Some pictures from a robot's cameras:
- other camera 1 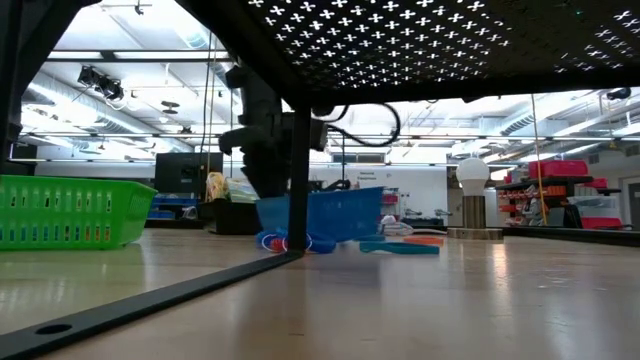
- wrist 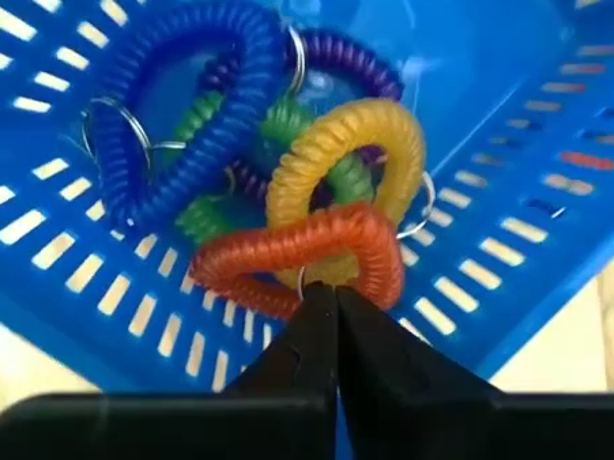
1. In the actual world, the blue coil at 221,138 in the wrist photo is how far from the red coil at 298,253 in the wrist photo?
~33 mm.
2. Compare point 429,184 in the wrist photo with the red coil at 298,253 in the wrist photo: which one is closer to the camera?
The red coil at 298,253 in the wrist photo.
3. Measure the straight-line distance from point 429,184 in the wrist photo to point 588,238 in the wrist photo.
~48 mm.
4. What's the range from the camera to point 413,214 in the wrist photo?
~138 mm.
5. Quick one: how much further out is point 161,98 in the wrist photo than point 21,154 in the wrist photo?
~21 mm.
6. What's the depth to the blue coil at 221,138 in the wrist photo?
~103 mm.
